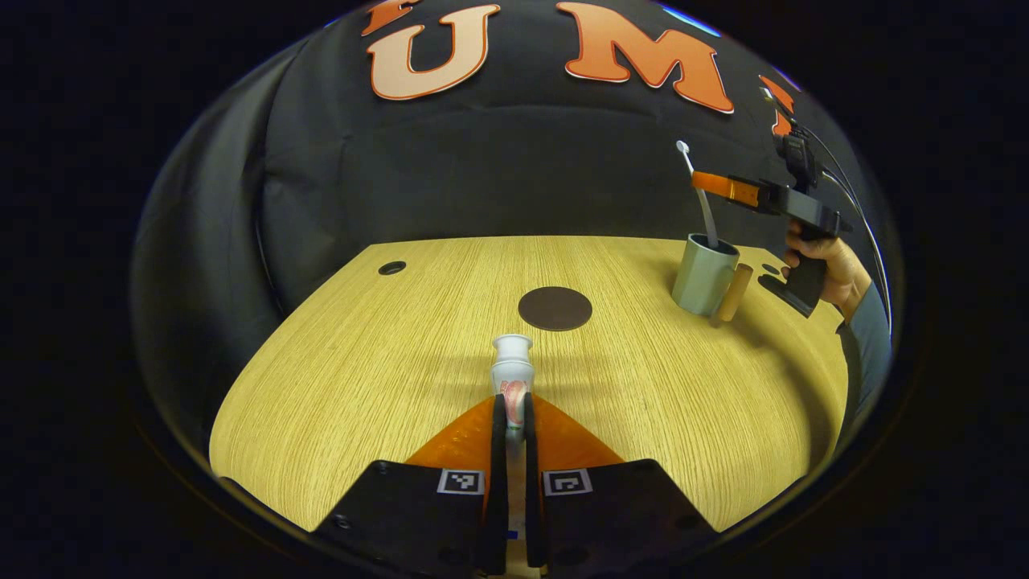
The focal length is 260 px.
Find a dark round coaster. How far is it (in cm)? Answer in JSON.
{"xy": [555, 309], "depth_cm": 34.8}
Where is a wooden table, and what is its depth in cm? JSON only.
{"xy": [361, 362], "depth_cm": 27.1}
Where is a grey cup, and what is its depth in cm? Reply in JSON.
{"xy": [705, 275], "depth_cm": 28.1}
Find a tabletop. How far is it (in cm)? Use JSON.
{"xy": [393, 268], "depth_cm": 48.1}
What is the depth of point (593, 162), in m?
0.437
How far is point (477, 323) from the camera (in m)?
0.331
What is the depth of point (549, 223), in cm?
54.3
